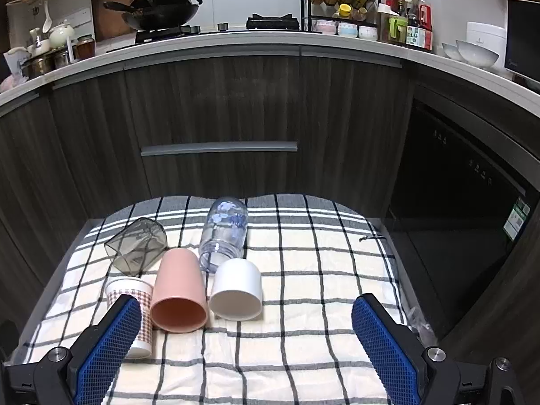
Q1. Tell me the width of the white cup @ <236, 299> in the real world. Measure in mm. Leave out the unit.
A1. 61

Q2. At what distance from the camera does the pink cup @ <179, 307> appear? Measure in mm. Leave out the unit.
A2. 350

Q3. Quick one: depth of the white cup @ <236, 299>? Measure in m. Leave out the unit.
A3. 0.326

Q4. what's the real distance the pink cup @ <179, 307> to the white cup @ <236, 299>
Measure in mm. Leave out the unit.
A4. 84

